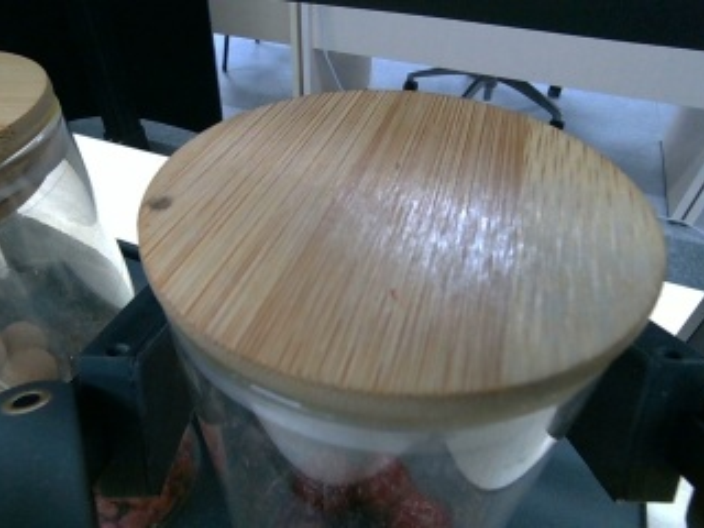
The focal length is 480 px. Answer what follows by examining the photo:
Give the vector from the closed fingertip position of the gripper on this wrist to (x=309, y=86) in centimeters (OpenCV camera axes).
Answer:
(-14.9, -61.0, 150.9)

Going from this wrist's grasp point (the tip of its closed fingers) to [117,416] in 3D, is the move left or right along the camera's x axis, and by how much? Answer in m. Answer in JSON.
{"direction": "left", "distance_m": 0.036}

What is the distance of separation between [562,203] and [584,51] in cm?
143.5

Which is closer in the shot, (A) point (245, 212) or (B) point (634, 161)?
(A) point (245, 212)

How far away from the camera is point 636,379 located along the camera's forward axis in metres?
0.07

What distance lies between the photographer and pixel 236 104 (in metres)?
2.02

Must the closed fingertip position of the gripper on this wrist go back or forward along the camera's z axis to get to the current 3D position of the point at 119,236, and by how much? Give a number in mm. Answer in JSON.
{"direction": "forward", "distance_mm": 205}

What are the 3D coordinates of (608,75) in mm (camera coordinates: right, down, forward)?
(662, -488, 1279)

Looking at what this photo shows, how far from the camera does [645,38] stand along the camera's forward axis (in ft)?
0.41

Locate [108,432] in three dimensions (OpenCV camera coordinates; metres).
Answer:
(-0.036, 0.025, 0.069)

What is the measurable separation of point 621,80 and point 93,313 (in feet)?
4.82

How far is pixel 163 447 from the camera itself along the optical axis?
0.248 feet

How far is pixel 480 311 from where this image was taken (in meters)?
0.05

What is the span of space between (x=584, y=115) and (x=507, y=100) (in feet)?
1.02

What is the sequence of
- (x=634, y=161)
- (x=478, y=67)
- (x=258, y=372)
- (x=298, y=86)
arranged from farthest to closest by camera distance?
(x=634, y=161), (x=298, y=86), (x=478, y=67), (x=258, y=372)

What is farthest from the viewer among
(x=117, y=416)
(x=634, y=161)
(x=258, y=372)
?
(x=634, y=161)

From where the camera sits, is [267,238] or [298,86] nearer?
[267,238]

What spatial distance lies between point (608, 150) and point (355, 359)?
204.0cm

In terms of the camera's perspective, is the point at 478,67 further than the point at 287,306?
Yes

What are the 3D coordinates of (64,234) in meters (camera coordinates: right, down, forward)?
(-0.062, -0.006, 0.099)

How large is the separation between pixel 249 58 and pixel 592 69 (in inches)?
67.16

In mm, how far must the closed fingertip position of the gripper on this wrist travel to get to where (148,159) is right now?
345

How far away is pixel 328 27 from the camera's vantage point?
1.50 meters

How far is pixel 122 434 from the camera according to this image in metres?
0.07

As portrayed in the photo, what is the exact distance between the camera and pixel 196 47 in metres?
1.17

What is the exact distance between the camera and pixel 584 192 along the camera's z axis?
0.220ft

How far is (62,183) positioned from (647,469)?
0.12 metres
